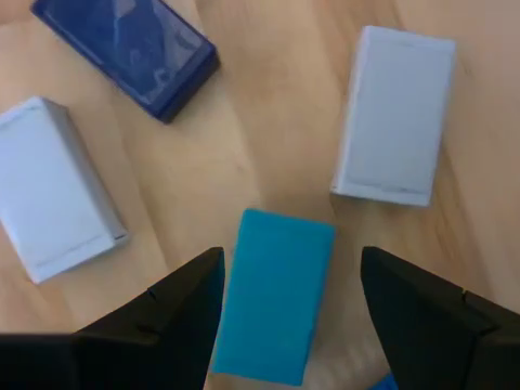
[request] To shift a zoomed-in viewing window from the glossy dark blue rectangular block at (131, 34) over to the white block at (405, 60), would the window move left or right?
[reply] right
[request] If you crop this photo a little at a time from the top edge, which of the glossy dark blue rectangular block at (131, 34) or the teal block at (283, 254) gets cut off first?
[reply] the glossy dark blue rectangular block
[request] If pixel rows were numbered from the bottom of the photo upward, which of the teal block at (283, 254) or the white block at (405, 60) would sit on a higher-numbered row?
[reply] the white block
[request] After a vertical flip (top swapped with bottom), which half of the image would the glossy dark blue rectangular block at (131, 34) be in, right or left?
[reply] left
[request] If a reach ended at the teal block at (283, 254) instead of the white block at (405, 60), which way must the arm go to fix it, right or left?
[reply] right
